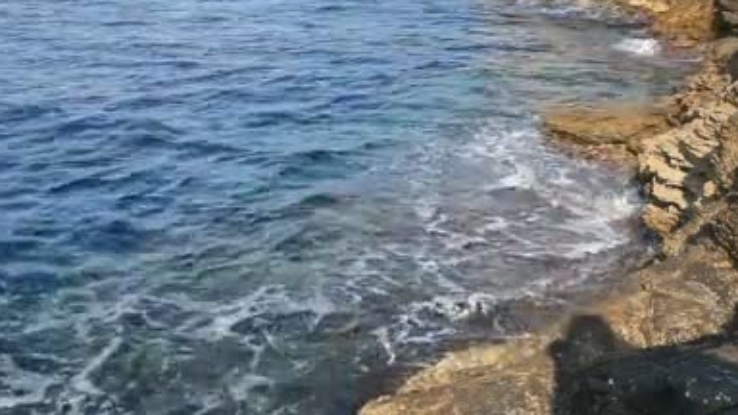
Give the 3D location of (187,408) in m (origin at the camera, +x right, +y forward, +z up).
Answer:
(-2.00, 9.18, -2.22)

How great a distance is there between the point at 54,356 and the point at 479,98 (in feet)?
46.3

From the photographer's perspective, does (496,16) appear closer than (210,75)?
No

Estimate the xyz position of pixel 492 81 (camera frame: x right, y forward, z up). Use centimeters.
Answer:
(340, 2351, 346)

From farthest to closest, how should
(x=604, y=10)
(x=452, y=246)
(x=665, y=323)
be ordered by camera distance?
(x=604, y=10) → (x=452, y=246) → (x=665, y=323)

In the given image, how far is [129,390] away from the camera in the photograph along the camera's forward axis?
9537 mm

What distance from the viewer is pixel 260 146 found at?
18.5 m

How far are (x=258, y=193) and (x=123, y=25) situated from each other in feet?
73.4

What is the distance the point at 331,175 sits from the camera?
16.3 meters

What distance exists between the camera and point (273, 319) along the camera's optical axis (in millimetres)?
10960

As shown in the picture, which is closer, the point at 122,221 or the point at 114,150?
the point at 122,221

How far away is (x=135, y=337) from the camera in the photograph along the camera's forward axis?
10.6m

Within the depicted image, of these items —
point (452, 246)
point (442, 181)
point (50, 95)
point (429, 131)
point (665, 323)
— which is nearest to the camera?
point (665, 323)

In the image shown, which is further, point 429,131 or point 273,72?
point 273,72

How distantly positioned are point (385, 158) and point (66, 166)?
659 cm

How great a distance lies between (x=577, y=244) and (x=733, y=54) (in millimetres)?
8490

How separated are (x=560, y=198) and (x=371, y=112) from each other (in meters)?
7.42

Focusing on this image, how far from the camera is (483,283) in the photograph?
11.6 metres

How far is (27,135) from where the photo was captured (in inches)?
758

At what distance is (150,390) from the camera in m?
9.54

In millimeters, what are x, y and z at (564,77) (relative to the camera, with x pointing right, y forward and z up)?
(5274, 23252, 3511)

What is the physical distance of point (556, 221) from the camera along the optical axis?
13634 millimetres

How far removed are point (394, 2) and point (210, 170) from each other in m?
26.5
